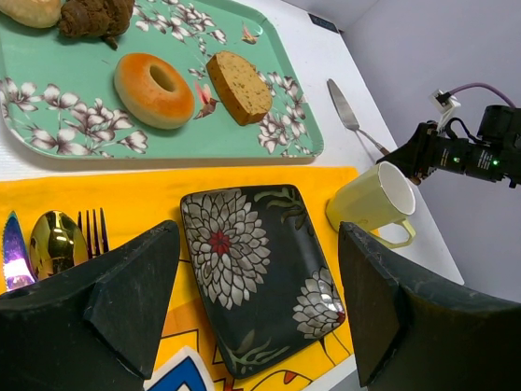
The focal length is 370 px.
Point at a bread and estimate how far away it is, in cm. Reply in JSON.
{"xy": [155, 90], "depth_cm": 40.0}
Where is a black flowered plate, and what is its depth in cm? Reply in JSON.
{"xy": [297, 241], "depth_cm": 47.9}
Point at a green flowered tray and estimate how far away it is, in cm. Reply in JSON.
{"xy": [35, 73], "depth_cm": 36.1}
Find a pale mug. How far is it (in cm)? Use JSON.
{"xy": [375, 205], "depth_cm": 49.1}
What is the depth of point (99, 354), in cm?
8.0
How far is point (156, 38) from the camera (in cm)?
49.0
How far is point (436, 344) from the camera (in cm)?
6.1
